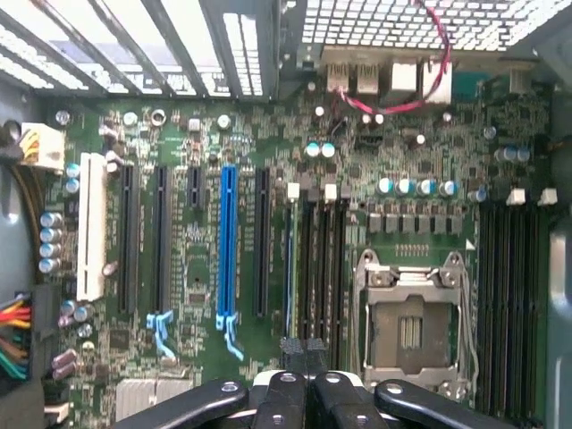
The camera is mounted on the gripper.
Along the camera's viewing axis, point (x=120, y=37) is 0.149 metres out.
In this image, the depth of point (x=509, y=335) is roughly 0.226 metres.
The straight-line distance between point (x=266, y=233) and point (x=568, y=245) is 0.192 metres.
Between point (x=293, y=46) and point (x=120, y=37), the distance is 0.088 metres.
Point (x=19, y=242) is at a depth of 0.207 metres.
